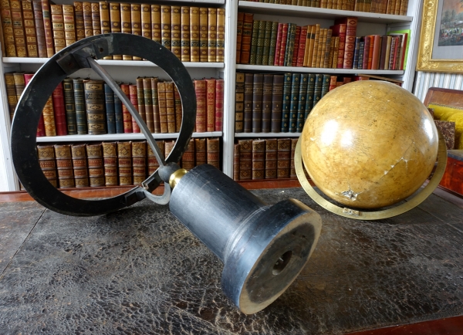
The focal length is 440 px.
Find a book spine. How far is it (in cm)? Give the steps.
Pixel: (267, 103)
Endpoints: (265, 132), (268, 74)
Size in pixels = √((268 − 265)² + (132 − 74)²) = 58 px
True size ≈ 22.0 cm
Distance = focal length × true size / size in pixels = 440 × 22.0 / 58 = 166.9 cm
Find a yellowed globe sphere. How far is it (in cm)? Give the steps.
Pixel: (370, 143)
Endpoints: (302, 151), (437, 137)
Size in pixels = √((437 − 302)² + (151 − 137)²) = 136 px
True size ≈ 27.3 cm
Distance = focal length × true size / size in pixels = 440 × 27.3 / 136 = 88.3 cm
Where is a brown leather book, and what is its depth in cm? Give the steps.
Pixel: (194, 34)
Endpoints: (194, 7), (194, 61)
Size in pixels = 61 − 7 = 54 px
True size ≈ 18.9 cm
Distance = focal length × true size / size in pixels = 440 × 18.9 / 54 = 154.0 cm
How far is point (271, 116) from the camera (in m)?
1.71
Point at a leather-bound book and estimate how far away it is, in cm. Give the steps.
Pixel: (239, 102)
Endpoints: (238, 132), (239, 72)
Size in pixels = √((239 − 238)² + (132 − 72)²) = 60 px
True size ≈ 22.4 cm
Distance = focal length × true size / size in pixels = 440 × 22.4 / 60 = 164.3 cm
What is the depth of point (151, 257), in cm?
86.0
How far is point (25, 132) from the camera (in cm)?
82.9
